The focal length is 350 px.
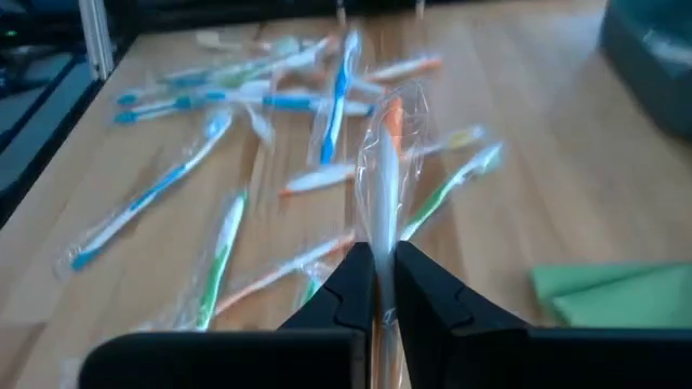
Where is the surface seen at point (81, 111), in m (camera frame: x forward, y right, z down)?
(0.411, -0.323, -0.098)

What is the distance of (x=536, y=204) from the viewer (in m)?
0.276

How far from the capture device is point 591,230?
25.8 cm

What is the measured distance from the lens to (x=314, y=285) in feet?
0.815

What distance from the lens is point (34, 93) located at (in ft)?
1.461

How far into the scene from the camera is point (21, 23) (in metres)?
0.532

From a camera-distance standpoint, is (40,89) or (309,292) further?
(40,89)

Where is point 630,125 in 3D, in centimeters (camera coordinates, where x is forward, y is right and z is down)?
(31.4, 25.2, -6.2)

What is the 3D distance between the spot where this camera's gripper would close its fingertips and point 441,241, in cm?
16.7

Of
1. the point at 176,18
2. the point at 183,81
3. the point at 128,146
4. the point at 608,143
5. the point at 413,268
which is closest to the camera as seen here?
the point at 413,268

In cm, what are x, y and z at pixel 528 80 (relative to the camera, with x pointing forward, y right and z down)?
(36.7, 18.5, -12.0)

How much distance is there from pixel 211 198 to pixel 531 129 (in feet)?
0.985

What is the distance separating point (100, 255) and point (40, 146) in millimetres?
192

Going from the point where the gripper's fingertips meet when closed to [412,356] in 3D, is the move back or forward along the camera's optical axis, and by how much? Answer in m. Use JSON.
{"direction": "back", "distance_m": 0.031}

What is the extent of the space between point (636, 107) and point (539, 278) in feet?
0.735

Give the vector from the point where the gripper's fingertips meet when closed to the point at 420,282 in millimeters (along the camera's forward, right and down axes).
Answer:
(-34, 4, 1)

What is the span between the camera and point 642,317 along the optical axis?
20.8 cm

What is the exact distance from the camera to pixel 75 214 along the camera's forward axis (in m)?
0.315

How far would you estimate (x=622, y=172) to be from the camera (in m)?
0.285

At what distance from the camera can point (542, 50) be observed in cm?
39.6

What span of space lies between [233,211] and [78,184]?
0.175m

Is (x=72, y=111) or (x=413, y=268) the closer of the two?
(x=413, y=268)

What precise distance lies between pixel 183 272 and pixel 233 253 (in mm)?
40

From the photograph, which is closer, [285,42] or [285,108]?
[285,108]

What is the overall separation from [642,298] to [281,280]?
0.771 feet

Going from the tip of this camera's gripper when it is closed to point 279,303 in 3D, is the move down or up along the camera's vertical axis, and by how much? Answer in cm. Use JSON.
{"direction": "down", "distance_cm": 5.9}

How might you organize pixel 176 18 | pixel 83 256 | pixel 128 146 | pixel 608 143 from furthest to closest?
pixel 176 18, pixel 128 146, pixel 608 143, pixel 83 256
